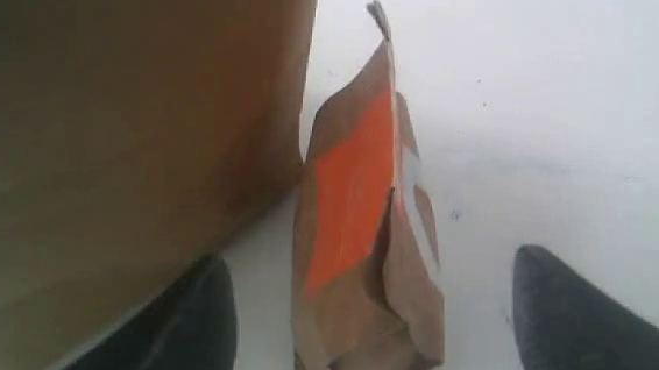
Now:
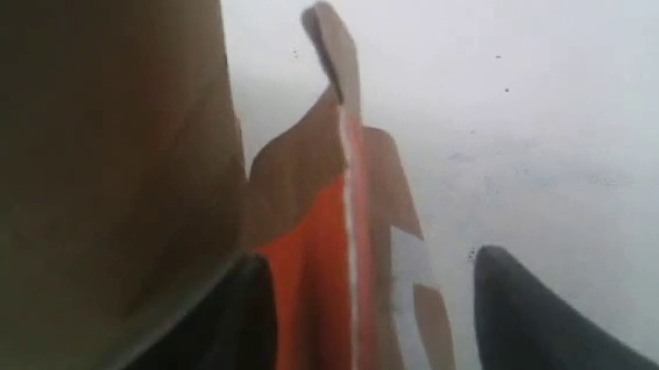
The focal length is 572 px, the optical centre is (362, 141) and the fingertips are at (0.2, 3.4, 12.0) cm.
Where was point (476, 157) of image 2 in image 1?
[461, 150]
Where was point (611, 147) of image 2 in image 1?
[560, 147]
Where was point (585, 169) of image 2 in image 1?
[539, 161]
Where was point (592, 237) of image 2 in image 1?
[542, 207]
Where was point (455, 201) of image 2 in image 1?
[444, 179]
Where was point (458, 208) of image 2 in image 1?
[445, 184]
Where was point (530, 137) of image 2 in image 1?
[500, 137]
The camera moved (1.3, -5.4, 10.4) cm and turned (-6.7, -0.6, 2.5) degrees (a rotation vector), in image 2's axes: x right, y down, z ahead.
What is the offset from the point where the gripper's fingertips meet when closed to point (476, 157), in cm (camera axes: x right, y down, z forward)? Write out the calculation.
Same point in image 1: (461, 150)
Lens distortion: small
Without the rotation = (461, 150) rotated by (6.7, 0.6, -2.5) degrees = (467, 78)
Shift in y = 78 - 157 = -79 px
Pixels from centre = 78 - 141 = -63 px
Depth = (focal length * move down - pixels from centre * move ahead) / shift = (572 * (-5.4) - (-63) * 10.4) / (-79) = (-3088.8 - (-655.2)) / (-79) = -2433.6 / (-79) = 30.8 cm
Right of the camera = (x - centre x) * depth / focal length = (476 - 362) * 30.8 / 572 = 6.1 cm
Down from the camera = (y - centre y) * depth / focal length = (157 - 141) * 30.8 / 572 = 0.9 cm
From the fingertips = (right, down, depth) - fingertips = (6.1, 0.9, 30.8) - (0.2, 3.4, 12.0) = (5.9, -2.5, 18.8) cm
If I closed now, would that point be between the fingertips? no
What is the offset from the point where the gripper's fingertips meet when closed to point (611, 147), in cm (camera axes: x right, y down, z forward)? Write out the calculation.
Same point in image 1: (560, 147)
Lens distortion: small
Without the rotation = (560, 147) rotated by (6.7, 0.6, -2.5) degrees = (567, 71)
Shift in y = 71 - 147 = -76 px
Pixels from centre = 71 - 141 = -70 px
Depth = (focal length * move down - pixels from centre * move ahead) / shift = (572 * (-5.4) - (-70) * 10.4) / (-76) = (-3088.8 - (-728)) / (-76) = -2360.8 / (-76) = 31.1 cm
Right of the camera = (x - centre x) * depth / focal length = (611 - 362) * 31.1 / 572 = 13.5 cm
Down from the camera = (y - centre y) * depth / focal length = (147 - 141) * 31.1 / 572 = 0.3 cm
From the fingertips = (right, down, depth) - fingertips = (13.5, 0.3, 31.1) - (0.2, 3.4, 12.0) = (13.3, -3.1, 19.1) cm
If I closed now, would that point be between the fingertips? no
